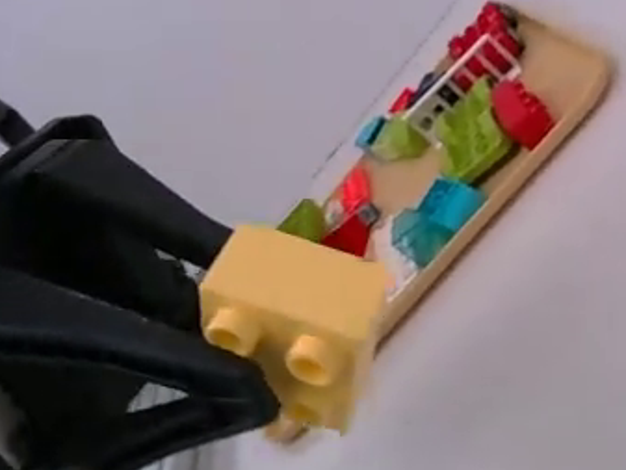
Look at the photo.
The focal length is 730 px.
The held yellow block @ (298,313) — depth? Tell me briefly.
Around 13.3 cm.

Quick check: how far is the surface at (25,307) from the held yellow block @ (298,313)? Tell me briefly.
My estimate is 5.7 cm.

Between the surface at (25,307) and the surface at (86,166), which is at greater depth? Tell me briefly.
I'd go with the surface at (86,166).

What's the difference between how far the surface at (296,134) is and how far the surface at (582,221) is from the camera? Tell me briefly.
Just about 44.5 cm.

